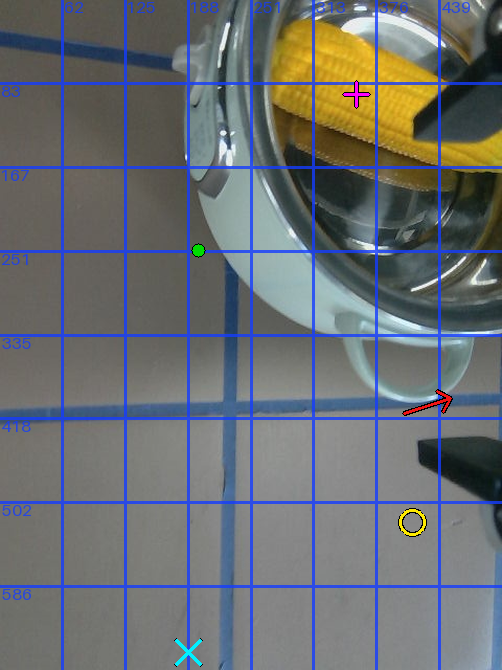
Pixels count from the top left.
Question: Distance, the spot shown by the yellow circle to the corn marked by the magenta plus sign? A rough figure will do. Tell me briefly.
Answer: 31 cm

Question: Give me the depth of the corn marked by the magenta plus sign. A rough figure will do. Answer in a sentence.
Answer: It's roughly 26 cm from the lens.

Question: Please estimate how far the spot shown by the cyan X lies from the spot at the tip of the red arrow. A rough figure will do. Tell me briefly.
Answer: Close to 27 cm.

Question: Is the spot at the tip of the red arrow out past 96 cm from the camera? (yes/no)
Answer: no

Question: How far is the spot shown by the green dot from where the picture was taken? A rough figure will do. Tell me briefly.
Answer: 34 cm or so.

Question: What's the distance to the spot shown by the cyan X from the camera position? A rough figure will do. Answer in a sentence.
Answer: I'd say 34 cm.

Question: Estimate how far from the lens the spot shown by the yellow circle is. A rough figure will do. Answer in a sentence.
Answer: The spot shown by the yellow circle sits about 39 cm away.

